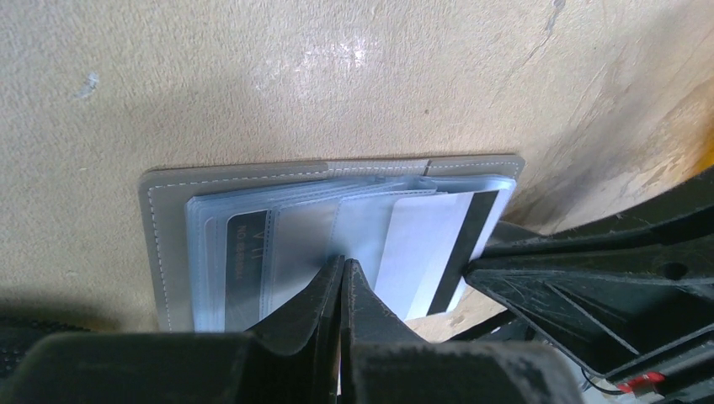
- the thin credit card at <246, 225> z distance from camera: 12.0cm
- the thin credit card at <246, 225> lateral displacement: 3.1cm left
